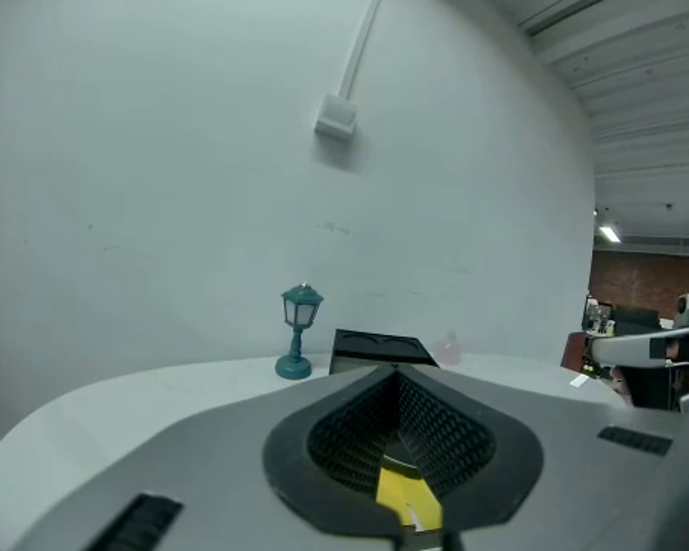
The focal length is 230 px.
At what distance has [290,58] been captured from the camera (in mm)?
440

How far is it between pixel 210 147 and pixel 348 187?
0.334 metres

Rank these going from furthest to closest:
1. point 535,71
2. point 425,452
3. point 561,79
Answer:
point 561,79 → point 535,71 → point 425,452

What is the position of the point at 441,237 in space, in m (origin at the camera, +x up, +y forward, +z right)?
(0.114, 0.643, 0.296)

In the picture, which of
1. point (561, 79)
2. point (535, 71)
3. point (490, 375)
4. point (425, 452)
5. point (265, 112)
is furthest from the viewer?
point (561, 79)

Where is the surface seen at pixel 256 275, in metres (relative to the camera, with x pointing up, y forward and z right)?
(-0.002, 0.515, -0.200)

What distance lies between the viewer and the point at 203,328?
1.630ft

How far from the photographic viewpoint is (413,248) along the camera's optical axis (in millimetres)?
619

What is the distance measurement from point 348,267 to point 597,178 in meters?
3.834

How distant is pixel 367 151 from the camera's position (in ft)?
1.771

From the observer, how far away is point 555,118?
0.785m

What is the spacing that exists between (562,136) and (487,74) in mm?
764

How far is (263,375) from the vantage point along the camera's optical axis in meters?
0.446

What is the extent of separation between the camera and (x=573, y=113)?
85.9 centimetres

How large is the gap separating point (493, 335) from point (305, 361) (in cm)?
74.1

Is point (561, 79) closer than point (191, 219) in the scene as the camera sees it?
No

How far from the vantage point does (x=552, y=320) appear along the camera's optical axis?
0.955m

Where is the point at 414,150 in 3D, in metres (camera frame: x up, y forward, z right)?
(0.365, 0.575, 0.194)

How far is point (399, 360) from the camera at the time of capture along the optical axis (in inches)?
17.33

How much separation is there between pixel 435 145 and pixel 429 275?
41.0 centimetres

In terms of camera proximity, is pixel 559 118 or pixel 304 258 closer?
pixel 304 258

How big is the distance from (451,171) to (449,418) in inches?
28.94

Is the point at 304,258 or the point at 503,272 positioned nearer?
the point at 304,258
